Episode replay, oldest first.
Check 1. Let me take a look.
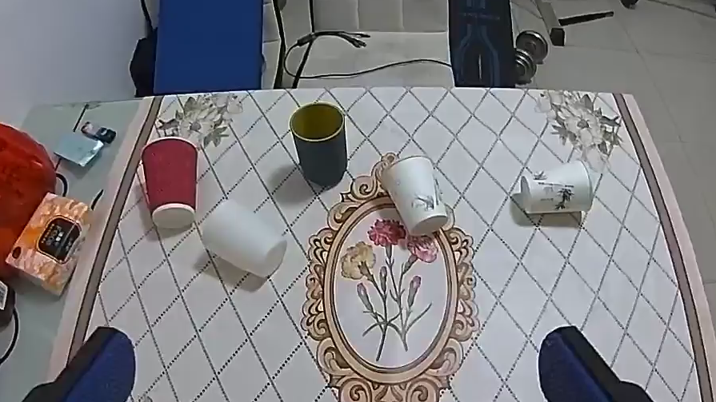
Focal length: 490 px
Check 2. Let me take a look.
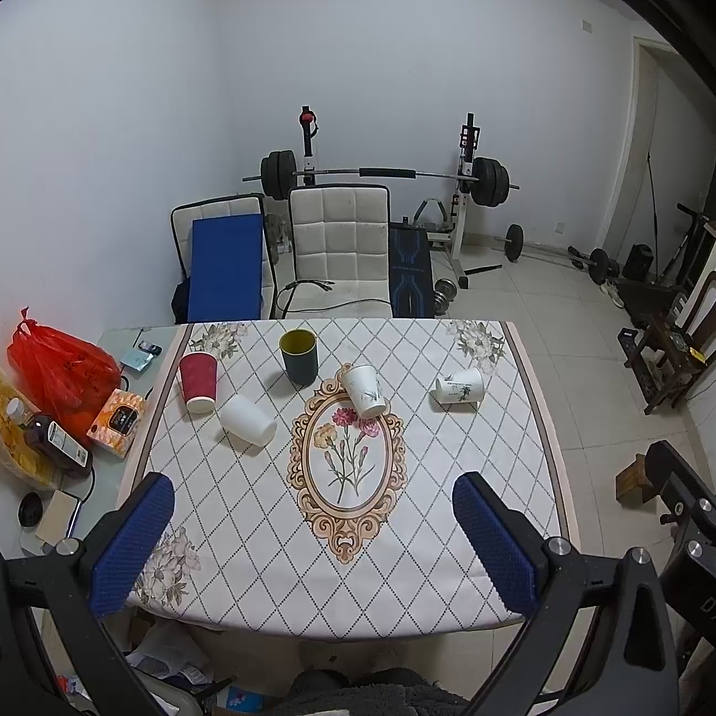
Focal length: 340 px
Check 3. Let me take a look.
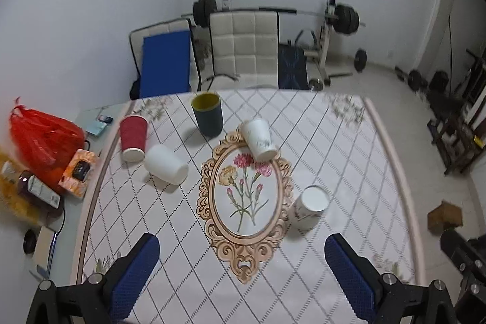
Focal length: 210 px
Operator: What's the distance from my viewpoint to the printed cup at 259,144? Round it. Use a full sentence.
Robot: The printed cup at 259,144 lies at roughly 48 cm from the camera.
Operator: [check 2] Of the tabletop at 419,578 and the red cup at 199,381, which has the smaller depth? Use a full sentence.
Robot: Looking at the tabletop at 419,578 and the red cup at 199,381, the camera sits closer to the tabletop.
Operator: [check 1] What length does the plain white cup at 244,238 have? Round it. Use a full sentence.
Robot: The estimate for the length of the plain white cup at 244,238 is 12 cm.
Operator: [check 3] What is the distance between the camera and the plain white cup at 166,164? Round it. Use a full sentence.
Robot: The camera is separated from the plain white cup at 166,164 by 46 cm.
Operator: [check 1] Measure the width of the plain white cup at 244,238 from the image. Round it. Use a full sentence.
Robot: The plain white cup at 244,238 has a width of 7 cm.
